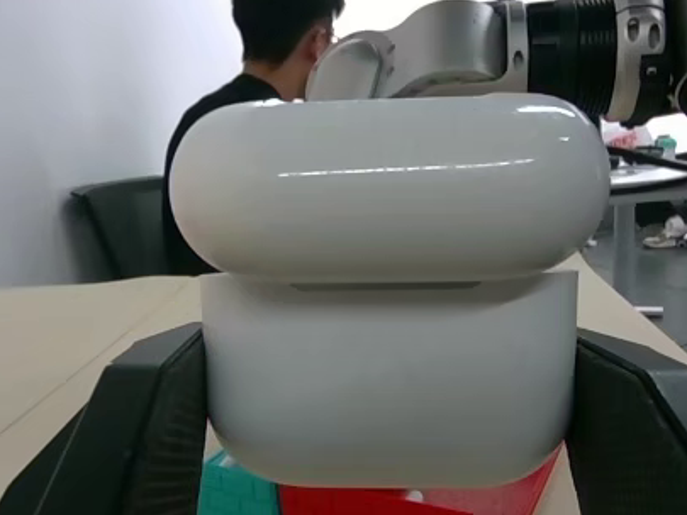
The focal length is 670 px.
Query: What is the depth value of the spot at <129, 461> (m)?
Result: ~0.064m
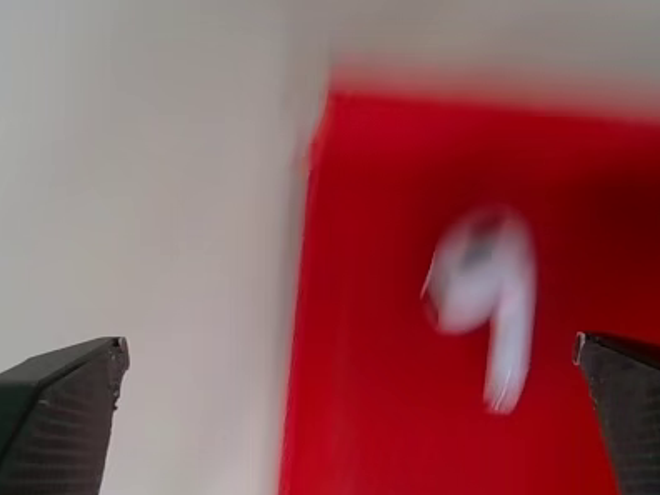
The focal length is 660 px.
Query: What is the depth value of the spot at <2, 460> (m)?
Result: ~0.061m
